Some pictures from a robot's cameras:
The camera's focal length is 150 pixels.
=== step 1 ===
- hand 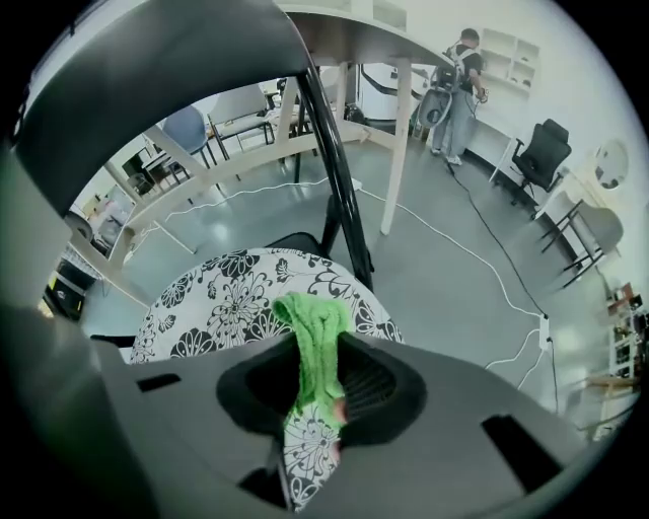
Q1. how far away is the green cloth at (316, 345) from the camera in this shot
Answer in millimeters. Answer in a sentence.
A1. The camera is separated from the green cloth at (316, 345) by 95 millimeters.

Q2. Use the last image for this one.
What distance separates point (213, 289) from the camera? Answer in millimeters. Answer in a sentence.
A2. The depth of point (213, 289) is 196 millimeters.

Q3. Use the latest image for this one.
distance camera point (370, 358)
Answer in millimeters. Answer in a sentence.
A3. Along the camera's viewing axis, point (370, 358) is 69 millimeters out.

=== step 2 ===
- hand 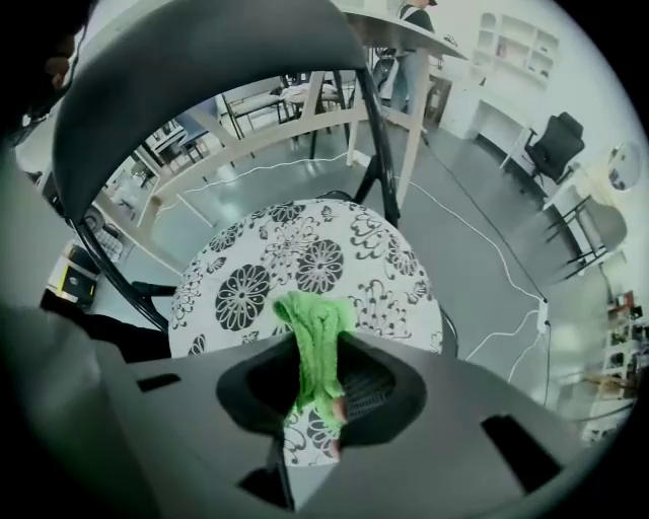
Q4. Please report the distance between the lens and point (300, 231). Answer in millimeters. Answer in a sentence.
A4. The distance from the camera to point (300, 231) is 249 millimeters.

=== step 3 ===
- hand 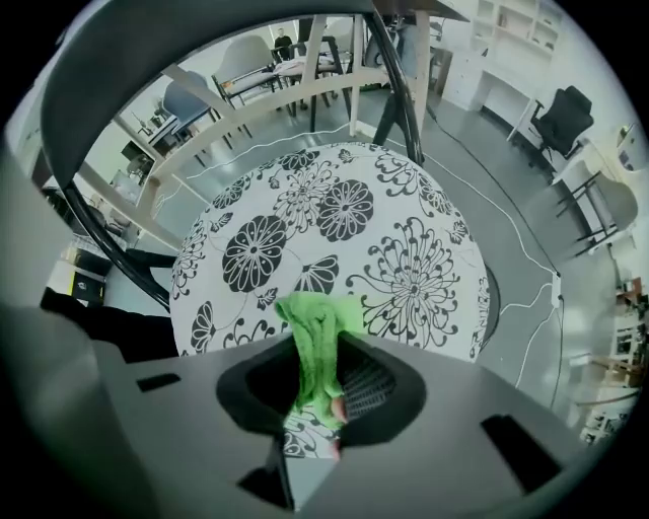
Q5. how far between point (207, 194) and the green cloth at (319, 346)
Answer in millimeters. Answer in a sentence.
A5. The 3D distance between point (207, 194) and the green cloth at (319, 346) comes to 1235 millimeters.

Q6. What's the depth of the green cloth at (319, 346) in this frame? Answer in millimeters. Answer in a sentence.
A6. Seen from the camera, the green cloth at (319, 346) lies at a depth of 91 millimeters.

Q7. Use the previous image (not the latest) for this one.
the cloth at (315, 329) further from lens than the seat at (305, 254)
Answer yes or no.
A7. no

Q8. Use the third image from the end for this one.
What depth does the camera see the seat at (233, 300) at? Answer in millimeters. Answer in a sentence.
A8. Seen from the camera, the seat at (233, 300) lies at a depth of 188 millimeters.

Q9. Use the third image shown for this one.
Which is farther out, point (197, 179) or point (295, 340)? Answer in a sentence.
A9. Of point (197, 179) and point (295, 340), the more distant from the viewpoint is point (197, 179).

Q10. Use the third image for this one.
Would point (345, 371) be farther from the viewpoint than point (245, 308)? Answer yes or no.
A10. no

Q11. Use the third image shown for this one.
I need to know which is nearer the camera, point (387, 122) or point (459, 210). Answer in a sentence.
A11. Measured from the camera, the closer of point (387, 122) and point (459, 210) is point (387, 122).

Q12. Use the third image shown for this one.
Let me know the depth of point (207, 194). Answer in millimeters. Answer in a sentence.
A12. By my estimate, point (207, 194) is 870 millimeters from the camera.

